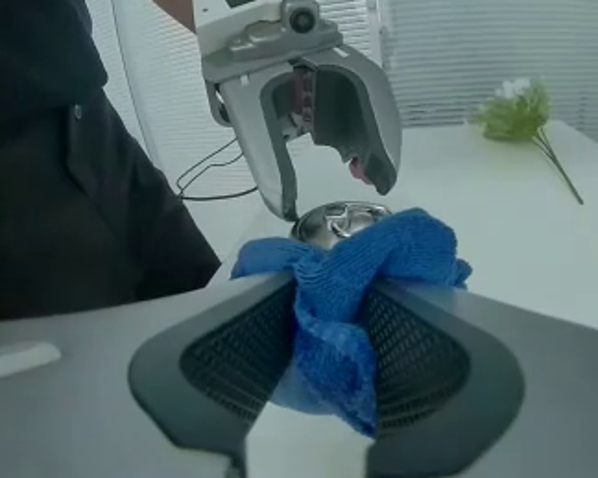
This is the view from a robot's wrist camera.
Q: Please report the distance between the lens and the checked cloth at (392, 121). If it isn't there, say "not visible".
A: not visible
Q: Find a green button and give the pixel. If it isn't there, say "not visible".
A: not visible
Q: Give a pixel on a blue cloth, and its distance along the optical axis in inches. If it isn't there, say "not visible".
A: (346, 299), 3.6 inches
